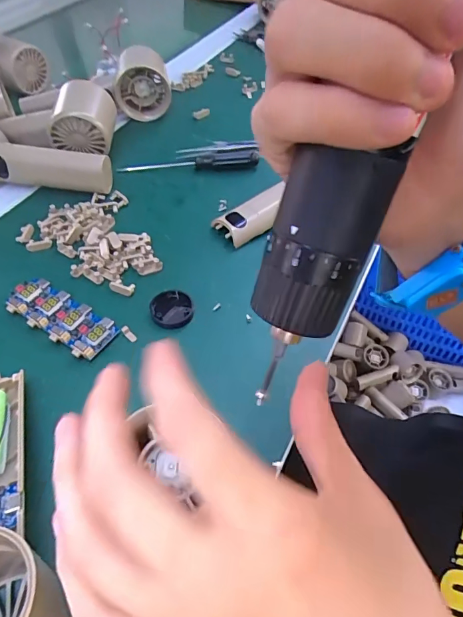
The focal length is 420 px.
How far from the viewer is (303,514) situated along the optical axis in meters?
0.12

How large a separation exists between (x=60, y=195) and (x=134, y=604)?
0.33 meters

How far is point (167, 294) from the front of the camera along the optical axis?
0.31m

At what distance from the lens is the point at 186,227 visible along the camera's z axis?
0.36 meters

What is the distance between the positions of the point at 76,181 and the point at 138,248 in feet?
0.33

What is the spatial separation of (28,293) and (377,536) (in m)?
0.26

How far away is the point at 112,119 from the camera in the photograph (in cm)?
42.8

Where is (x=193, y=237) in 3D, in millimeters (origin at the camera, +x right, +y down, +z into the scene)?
(-31, -59, 352)

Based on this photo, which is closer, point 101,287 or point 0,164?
point 101,287

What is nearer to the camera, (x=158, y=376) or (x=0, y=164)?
(x=158, y=376)

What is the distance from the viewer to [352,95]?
0.11 m

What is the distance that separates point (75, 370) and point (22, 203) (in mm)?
183

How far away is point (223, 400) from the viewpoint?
0.28 m

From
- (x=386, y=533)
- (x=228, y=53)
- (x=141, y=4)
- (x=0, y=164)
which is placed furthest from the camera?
(x=141, y=4)

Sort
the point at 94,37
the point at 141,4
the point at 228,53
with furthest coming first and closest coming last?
the point at 94,37 > the point at 141,4 > the point at 228,53

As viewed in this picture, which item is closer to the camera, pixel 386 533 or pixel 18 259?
pixel 386 533

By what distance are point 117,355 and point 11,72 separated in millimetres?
409

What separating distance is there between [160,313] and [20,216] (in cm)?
16.5

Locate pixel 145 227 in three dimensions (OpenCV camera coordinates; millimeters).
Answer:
(-72, -67, 353)

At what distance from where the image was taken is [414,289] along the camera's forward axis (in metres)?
0.20

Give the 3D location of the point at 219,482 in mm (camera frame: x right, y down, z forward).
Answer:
(-4, 50, 121)

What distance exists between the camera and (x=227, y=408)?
0.28 m

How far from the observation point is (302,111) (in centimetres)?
11.8
